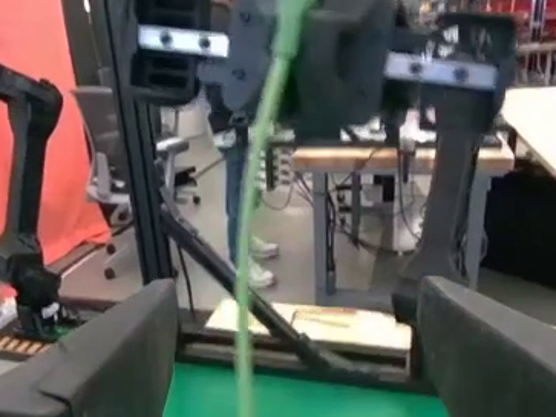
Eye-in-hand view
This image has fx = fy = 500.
As far as I can tell, the spot at x=158, y=371 is 9 centimetres from the camera.
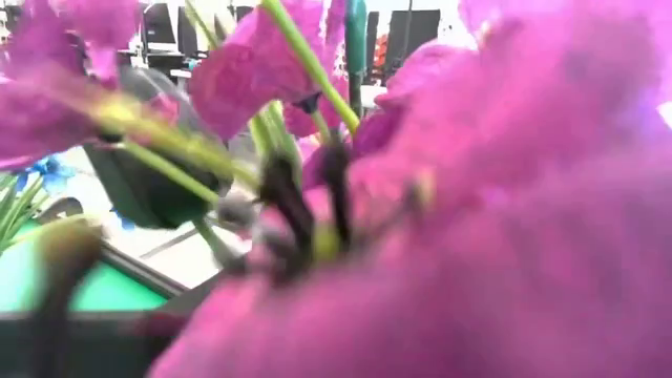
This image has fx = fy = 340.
As far as I can tell, the spot at x=174, y=280 is 47 centimetres from the camera.
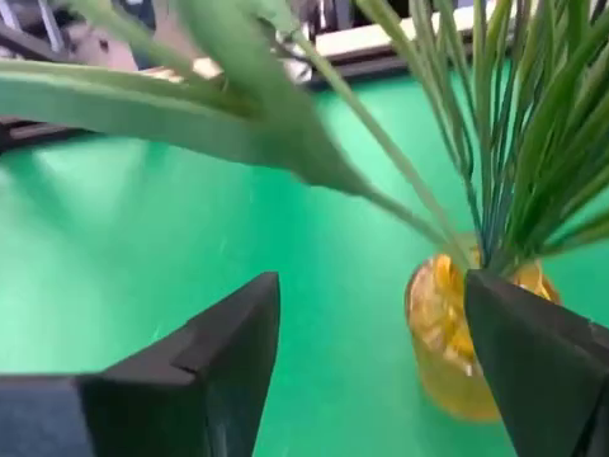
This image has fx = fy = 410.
As far as I can tell, the spot at x=41, y=218 is 46 centimetres from the camera.
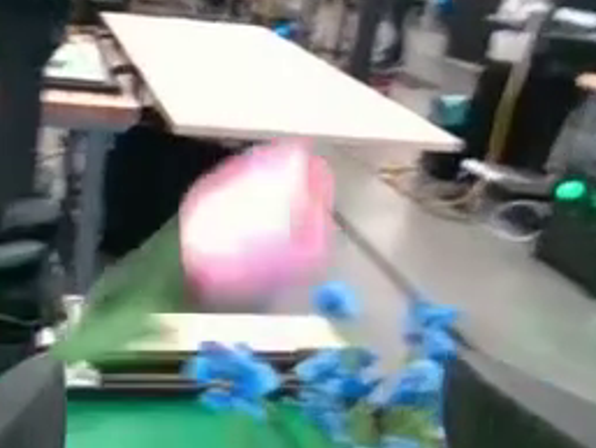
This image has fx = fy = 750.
As far as I can tell, the spot at x=89, y=66 is 214 centimetres from the camera.
